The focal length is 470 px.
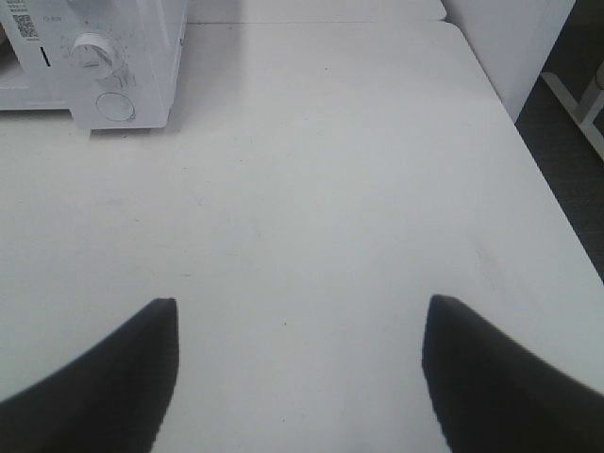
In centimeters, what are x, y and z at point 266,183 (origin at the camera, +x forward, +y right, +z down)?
(48.4, -3.6, -2.6)

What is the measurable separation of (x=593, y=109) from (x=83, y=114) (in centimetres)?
177.5

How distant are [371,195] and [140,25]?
0.27m

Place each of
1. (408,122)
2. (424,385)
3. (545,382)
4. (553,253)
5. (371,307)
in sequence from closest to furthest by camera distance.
(545,382) → (424,385) → (371,307) → (553,253) → (408,122)

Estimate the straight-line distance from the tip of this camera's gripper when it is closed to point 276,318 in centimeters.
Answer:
27.4

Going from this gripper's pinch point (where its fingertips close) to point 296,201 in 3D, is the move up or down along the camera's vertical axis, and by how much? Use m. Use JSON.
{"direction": "up", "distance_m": 0.038}

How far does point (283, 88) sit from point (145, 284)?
0.998 ft

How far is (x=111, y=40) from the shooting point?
0.43 meters

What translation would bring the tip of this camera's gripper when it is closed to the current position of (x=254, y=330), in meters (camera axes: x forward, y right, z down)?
(0.260, -0.038, 0.067)

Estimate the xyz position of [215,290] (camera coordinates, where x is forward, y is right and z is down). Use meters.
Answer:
(0.403, -0.074, 0.070)

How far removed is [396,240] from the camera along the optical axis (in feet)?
1.45

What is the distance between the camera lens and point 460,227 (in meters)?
0.46

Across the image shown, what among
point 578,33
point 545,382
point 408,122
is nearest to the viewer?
point 545,382

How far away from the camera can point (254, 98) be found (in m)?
0.57

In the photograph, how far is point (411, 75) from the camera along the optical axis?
2.028ft

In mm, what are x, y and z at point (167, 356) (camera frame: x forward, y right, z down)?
(108, -31, 34)

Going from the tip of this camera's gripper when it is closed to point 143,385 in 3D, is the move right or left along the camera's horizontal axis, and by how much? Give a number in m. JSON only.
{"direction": "left", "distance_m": 0.032}

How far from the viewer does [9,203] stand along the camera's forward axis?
1.502 ft

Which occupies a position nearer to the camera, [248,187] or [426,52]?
[248,187]

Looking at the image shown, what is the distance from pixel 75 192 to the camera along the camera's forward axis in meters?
0.47

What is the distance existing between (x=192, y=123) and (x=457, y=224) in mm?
309

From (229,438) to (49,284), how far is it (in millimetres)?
202

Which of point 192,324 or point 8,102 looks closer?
point 192,324

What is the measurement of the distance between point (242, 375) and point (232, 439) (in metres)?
0.04

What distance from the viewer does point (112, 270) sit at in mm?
413

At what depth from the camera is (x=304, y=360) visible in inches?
14.39

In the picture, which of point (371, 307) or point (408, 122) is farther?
point (408, 122)
